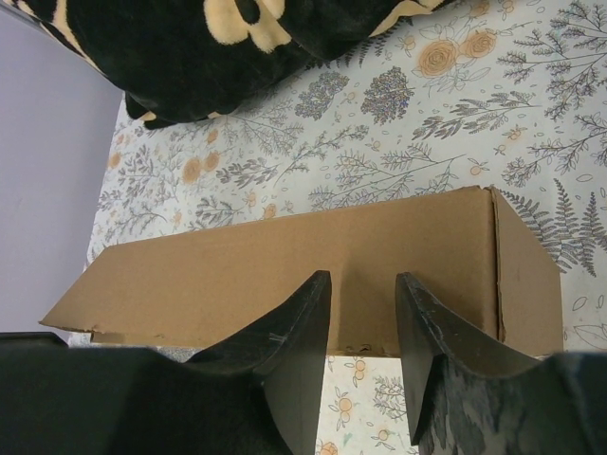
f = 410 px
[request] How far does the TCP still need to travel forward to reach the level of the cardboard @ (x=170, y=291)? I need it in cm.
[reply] 3.2 cm forward.
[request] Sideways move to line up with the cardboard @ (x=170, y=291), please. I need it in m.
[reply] For the cardboard @ (x=170, y=291): 0.102 m to the left.
